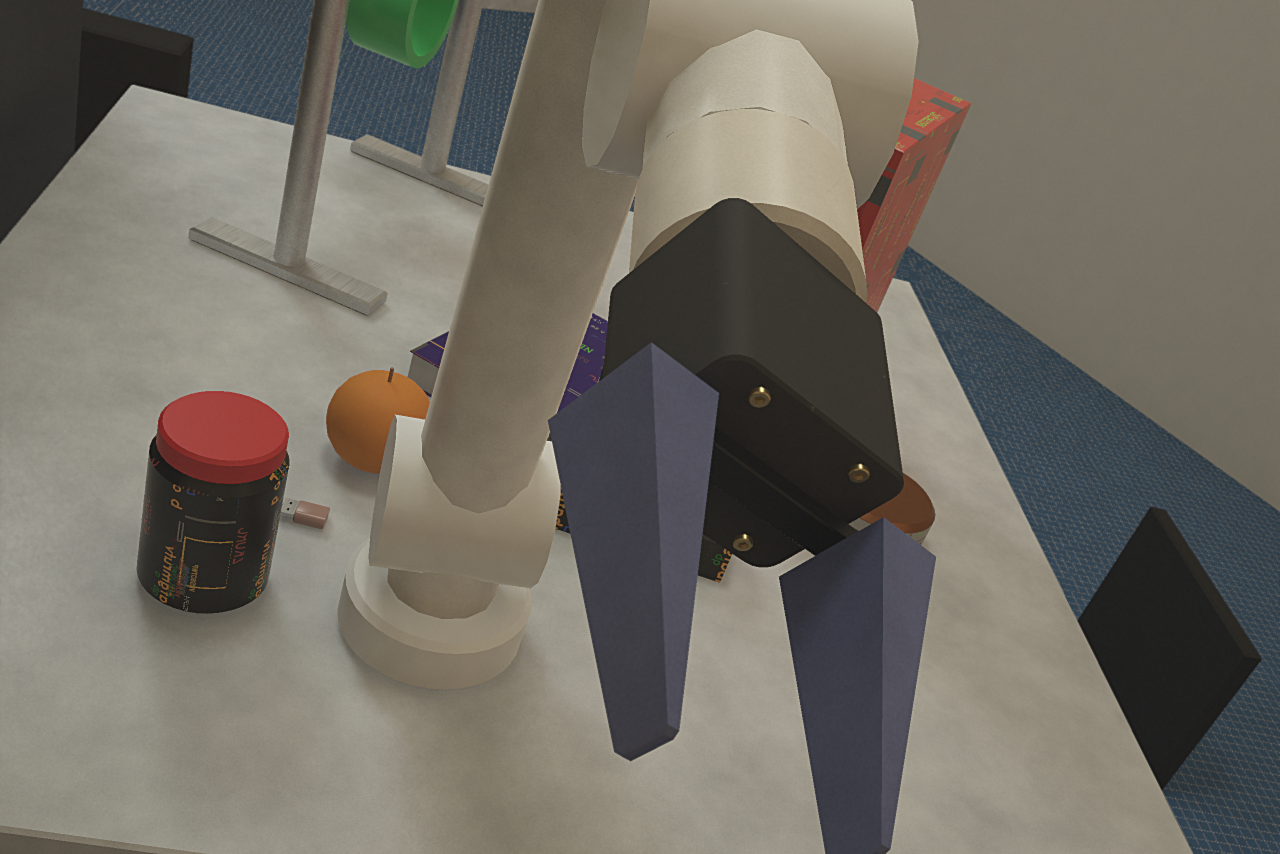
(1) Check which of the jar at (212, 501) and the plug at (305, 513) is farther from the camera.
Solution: The plug
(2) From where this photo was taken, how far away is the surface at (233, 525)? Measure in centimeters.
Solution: 65.5 cm
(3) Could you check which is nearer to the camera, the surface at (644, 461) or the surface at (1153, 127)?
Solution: The surface at (644, 461)
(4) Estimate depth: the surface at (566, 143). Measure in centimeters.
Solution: 51.0 cm
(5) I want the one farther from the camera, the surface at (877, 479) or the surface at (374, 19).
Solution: The surface at (374, 19)
